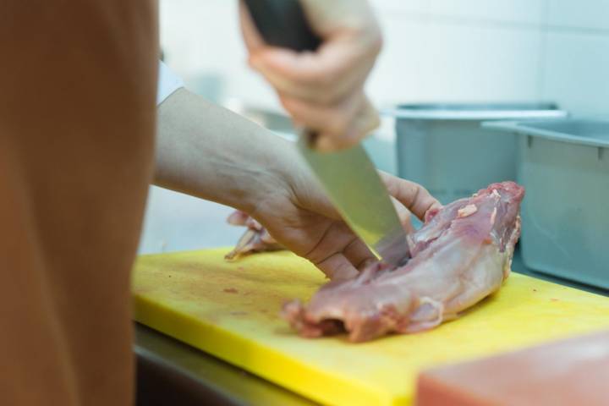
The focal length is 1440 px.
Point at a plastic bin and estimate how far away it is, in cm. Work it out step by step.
Pixel: (459, 145)
Edges: (398, 156), (566, 113)
Apparent size = √((566 - 398)² + (156 - 113)²) = 173 px
Actual size ≈ 22.4 cm
Distance from the camera = focal length · actual size / apparent size = 1440 · 22.4 / 173 = 186.5 cm
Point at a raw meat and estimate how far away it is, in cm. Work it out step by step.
Pixel: (428, 277)
Edges: (304, 336), (519, 217)
Apparent size = √((519 - 304)² + (336 - 217)²) = 246 px
Actual size ≈ 22.5 cm
Distance from the camera = focal length · actual size / apparent size = 1440 · 22.5 / 246 = 131.7 cm
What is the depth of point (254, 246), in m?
1.597
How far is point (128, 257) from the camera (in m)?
1.133
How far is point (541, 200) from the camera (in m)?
1.631
